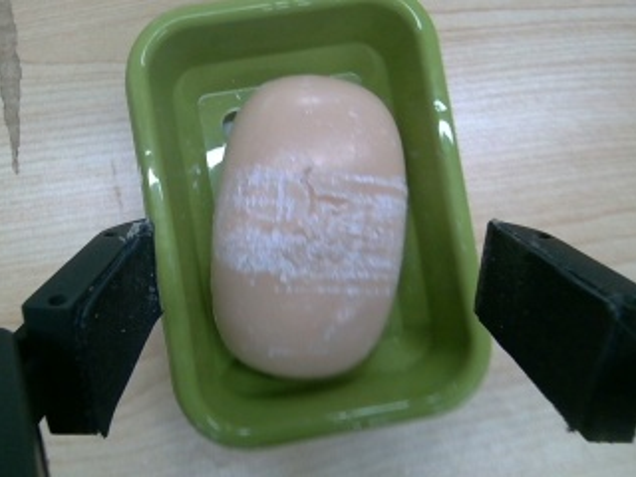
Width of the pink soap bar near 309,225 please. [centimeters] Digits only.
5.6
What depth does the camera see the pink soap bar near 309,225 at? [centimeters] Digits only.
12.2
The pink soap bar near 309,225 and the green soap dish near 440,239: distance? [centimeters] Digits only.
4.3
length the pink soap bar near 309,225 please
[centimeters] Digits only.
9.0
